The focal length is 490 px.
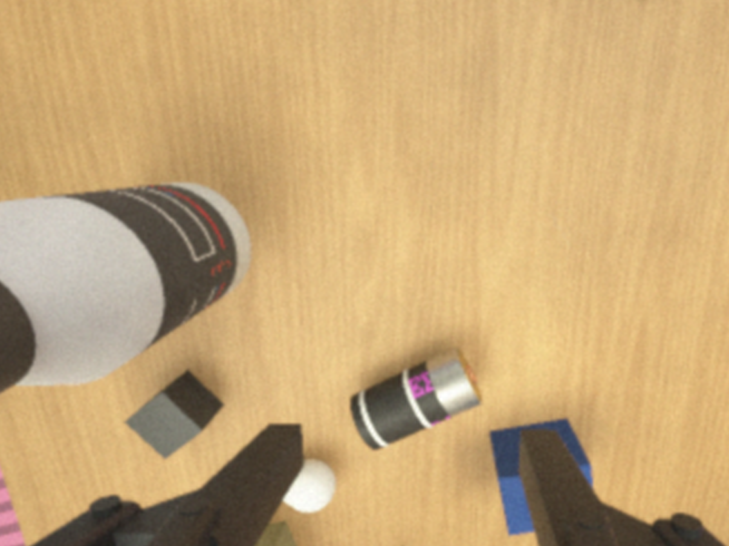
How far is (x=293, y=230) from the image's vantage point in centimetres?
20.5

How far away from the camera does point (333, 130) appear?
19.4 cm

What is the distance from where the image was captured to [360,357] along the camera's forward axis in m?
0.21

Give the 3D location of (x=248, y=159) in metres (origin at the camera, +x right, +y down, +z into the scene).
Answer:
(-0.043, -0.042, 0.201)

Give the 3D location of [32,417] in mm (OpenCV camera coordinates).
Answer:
(-152, 69, 242)

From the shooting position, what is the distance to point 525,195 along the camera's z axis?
189 millimetres

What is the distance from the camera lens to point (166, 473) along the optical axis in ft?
0.79

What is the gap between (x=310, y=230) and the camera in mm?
204

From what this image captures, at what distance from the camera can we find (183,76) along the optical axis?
0.20m

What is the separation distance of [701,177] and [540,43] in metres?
0.08

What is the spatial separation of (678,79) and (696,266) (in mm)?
71

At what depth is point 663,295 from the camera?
19.0cm
